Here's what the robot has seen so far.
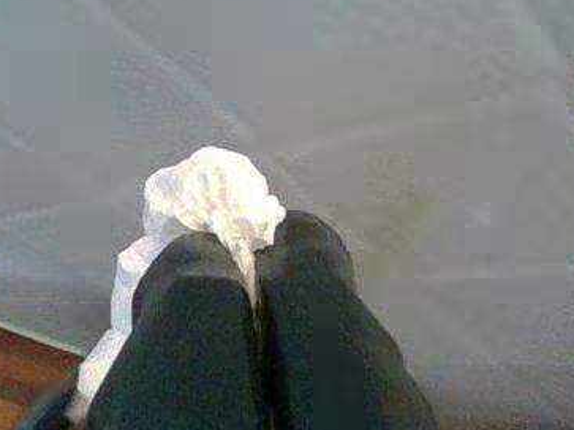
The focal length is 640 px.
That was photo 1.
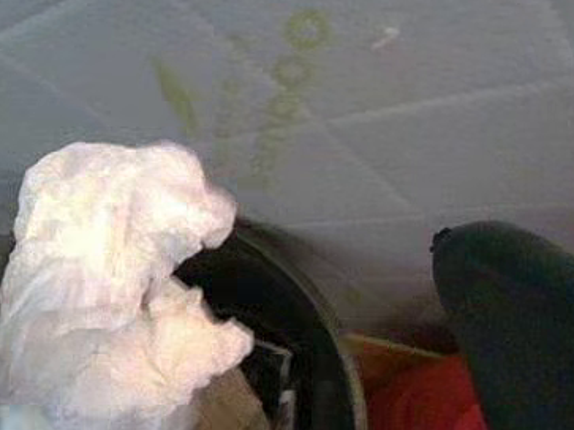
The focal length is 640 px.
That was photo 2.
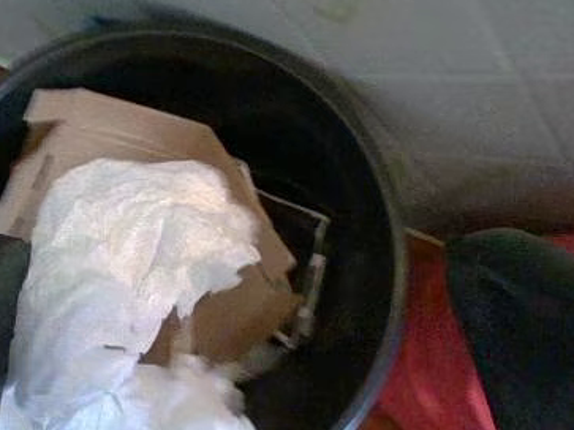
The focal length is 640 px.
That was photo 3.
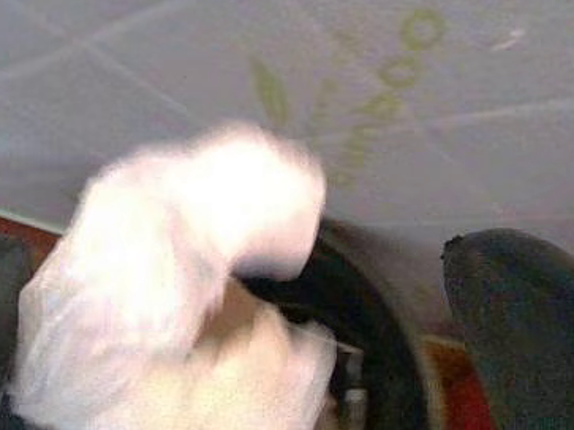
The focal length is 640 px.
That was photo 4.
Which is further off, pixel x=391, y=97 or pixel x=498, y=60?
Pixel x=391, y=97
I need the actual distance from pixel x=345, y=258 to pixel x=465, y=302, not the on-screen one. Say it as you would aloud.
Three hundred six millimetres
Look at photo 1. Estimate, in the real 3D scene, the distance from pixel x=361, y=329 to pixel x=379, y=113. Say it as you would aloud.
One hundred twenty-four millimetres
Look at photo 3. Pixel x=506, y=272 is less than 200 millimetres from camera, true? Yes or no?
Yes
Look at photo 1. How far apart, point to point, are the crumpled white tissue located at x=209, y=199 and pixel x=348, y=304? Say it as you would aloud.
Thirty-eight millimetres
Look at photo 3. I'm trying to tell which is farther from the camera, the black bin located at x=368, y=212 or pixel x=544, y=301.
The black bin located at x=368, y=212
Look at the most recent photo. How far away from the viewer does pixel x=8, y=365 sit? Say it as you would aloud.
Ninety-one millimetres
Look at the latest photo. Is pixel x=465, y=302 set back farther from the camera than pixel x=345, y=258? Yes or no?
No
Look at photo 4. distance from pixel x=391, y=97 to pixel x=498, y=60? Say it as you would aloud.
Forty-eight millimetres
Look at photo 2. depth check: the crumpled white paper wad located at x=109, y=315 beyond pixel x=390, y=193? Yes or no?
No
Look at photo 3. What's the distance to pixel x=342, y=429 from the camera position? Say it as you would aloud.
Three hundred fifty-eight millimetres
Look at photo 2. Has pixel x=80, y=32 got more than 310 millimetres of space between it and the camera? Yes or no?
No
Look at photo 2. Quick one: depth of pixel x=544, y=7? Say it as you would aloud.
One hundred eighty-two millimetres
